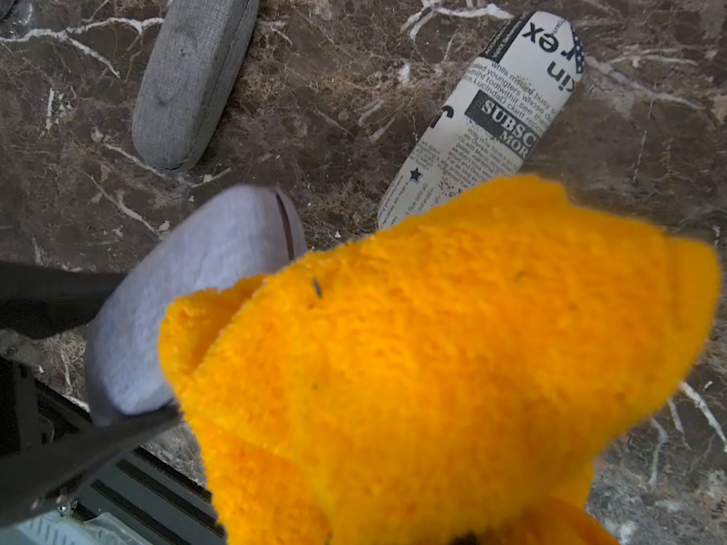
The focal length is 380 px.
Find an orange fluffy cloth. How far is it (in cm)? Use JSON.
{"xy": [409, 386], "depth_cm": 6.6}
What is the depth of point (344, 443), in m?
0.068
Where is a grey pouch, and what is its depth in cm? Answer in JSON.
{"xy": [203, 39], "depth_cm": 28.7}
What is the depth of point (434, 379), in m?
0.066
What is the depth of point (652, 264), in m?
0.071
